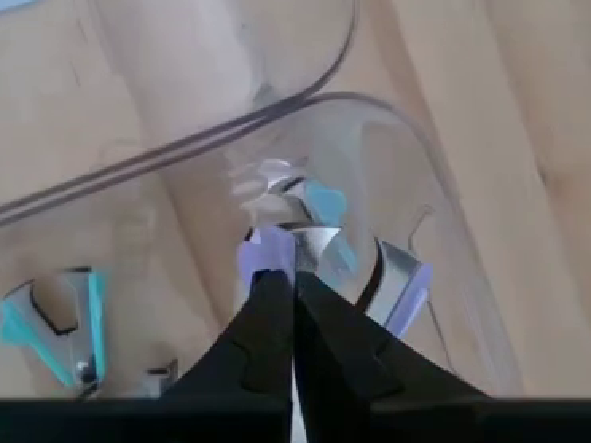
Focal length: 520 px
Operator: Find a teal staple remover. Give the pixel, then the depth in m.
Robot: [59, 324], 0.24 meters
